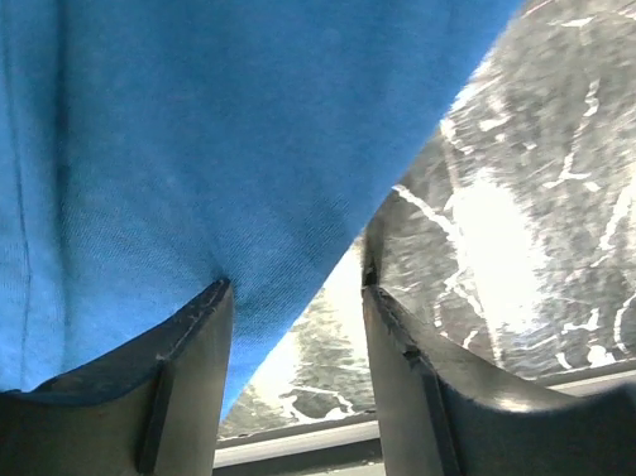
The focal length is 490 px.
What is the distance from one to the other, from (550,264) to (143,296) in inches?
4.74

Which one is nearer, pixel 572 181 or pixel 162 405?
pixel 162 405

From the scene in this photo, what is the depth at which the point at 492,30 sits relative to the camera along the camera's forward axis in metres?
0.097

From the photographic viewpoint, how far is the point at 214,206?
0.125m

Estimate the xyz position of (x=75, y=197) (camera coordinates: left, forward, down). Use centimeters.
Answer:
(6.2, 12.4, -1.0)

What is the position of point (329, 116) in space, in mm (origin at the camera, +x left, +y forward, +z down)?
(-2, 110, -27)

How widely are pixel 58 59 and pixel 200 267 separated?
6.3cm

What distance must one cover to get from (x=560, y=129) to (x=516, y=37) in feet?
0.087

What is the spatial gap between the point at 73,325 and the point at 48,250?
3.3 centimetres

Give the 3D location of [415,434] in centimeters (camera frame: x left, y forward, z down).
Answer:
(-1.6, 8.4, 3.3)

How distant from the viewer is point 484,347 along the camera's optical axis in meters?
0.172

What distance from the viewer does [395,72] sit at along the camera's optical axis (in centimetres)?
10.2

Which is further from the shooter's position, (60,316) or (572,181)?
(60,316)

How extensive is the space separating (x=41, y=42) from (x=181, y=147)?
3.5cm

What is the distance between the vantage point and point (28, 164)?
0.115 m

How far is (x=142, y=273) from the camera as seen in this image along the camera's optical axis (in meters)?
0.141

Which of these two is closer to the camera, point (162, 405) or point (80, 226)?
point (162, 405)

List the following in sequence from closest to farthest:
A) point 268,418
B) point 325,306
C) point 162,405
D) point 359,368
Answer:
1. point 162,405
2. point 325,306
3. point 359,368
4. point 268,418

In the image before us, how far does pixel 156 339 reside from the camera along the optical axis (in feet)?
0.312

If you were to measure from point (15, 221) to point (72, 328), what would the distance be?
4.5cm

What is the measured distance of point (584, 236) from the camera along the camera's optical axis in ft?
0.451

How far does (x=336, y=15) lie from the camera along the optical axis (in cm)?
9.5

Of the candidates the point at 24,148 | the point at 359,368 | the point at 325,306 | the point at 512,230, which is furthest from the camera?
the point at 359,368
